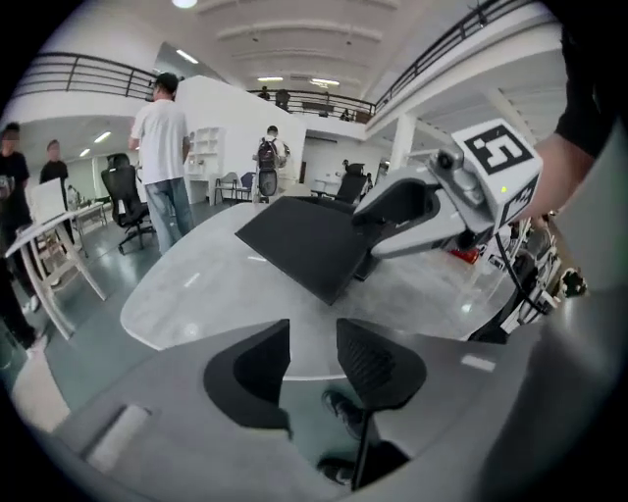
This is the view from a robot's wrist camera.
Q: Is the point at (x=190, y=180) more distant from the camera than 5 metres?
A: No
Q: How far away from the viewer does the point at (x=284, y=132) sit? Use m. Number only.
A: 2.92
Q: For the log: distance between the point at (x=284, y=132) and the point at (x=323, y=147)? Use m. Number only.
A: 2.30
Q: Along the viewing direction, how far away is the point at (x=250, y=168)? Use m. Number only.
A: 3.25
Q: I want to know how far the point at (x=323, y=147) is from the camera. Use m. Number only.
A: 4.75
